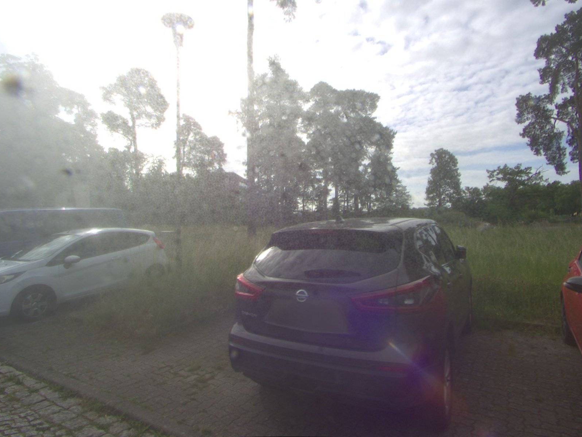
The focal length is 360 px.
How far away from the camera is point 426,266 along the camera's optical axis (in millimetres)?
2703

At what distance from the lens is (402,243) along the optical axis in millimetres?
2664

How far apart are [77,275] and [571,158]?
46.0 meters

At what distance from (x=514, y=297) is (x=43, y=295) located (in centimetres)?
792

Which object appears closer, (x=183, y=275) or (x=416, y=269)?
(x=416, y=269)

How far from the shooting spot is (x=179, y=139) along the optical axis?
6.85 meters

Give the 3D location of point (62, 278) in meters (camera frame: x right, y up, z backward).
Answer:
(-4.10, -1.04, -6.34)

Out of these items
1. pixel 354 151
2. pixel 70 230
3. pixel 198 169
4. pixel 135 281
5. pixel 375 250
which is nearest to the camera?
pixel 375 250

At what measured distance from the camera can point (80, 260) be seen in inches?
259

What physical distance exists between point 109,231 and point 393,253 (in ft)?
21.8

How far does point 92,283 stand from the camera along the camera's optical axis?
269 inches

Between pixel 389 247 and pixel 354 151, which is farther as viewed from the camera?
pixel 354 151

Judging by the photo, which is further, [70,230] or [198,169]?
[198,169]

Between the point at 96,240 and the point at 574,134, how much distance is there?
4320 centimetres

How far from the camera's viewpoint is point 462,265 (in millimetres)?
4419

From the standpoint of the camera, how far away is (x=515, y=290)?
20.1ft

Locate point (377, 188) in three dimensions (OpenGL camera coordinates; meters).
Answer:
(11.80, 4.00, -49.11)

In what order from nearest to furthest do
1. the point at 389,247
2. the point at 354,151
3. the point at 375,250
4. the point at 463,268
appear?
1. the point at 389,247
2. the point at 375,250
3. the point at 463,268
4. the point at 354,151

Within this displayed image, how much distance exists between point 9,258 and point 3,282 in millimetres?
1115

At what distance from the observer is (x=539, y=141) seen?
39589 millimetres

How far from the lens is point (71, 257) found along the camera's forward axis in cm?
642

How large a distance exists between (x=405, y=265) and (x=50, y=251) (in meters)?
6.35

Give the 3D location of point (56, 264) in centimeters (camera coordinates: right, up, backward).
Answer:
(-416, -78, -627)
